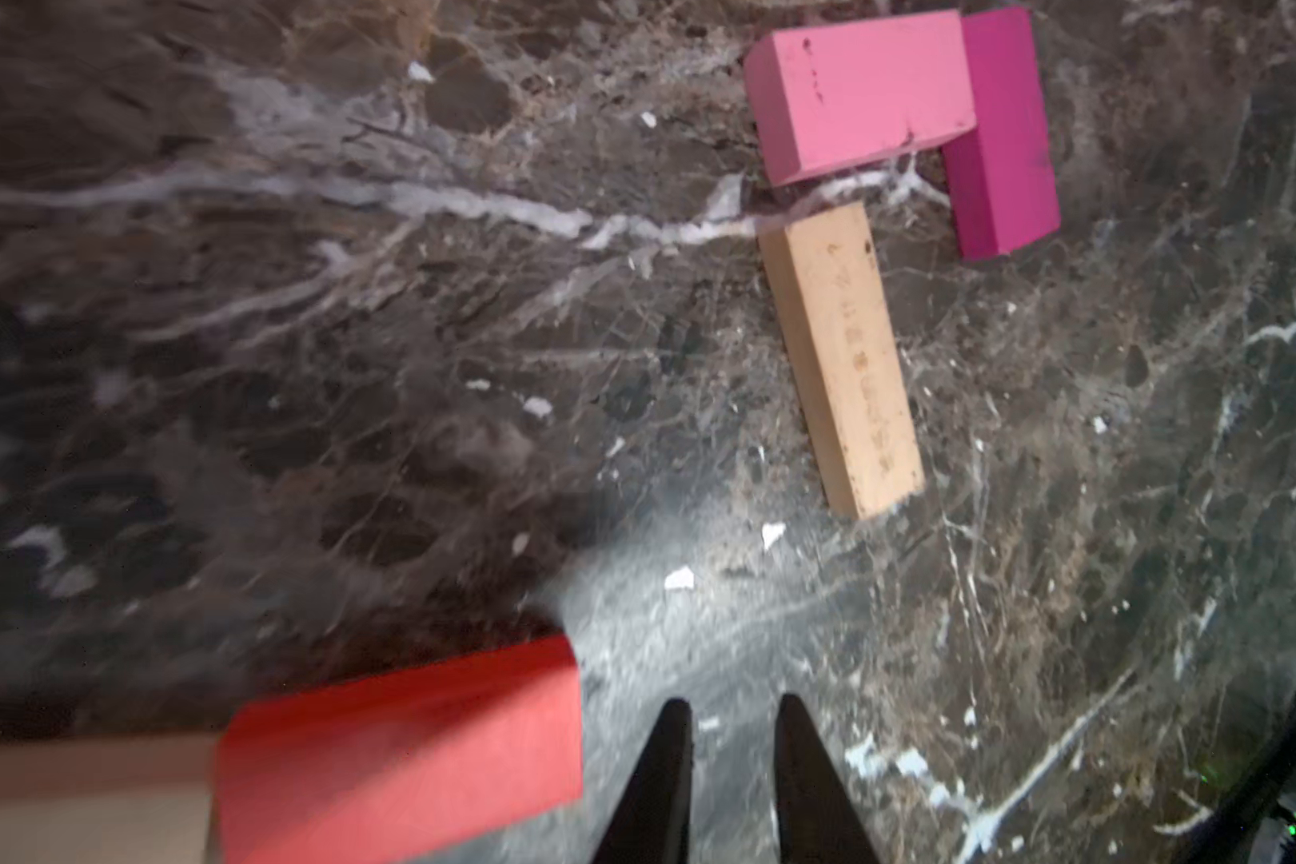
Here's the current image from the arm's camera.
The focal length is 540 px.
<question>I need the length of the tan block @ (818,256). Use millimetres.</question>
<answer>75</answer>
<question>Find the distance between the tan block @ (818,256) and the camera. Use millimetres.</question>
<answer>132</answer>
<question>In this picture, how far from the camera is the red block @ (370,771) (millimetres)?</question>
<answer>99</answer>
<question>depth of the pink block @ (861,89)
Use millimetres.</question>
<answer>131</answer>
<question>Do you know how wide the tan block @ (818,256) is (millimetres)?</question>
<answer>28</answer>
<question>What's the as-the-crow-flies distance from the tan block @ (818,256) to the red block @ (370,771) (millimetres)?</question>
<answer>136</answer>
